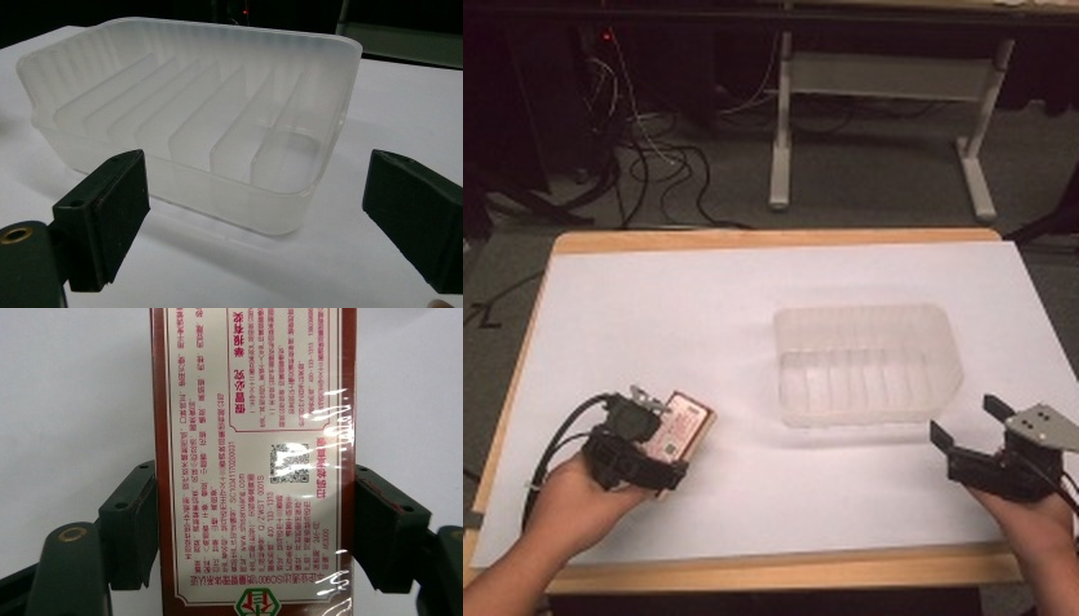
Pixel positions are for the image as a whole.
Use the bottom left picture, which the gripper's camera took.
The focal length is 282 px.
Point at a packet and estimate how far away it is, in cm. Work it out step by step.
Location: (252, 469)
Edges: (157, 463), (352, 463)
Apparent span = 352 - 157 = 195 px
Actual span ≈ 5.3 cm
Depth = focal length * actual span / apparent span = 282 * 5.3 / 195 = 7.7 cm
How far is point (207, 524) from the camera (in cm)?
7.8
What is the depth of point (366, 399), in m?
0.148
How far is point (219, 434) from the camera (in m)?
0.075
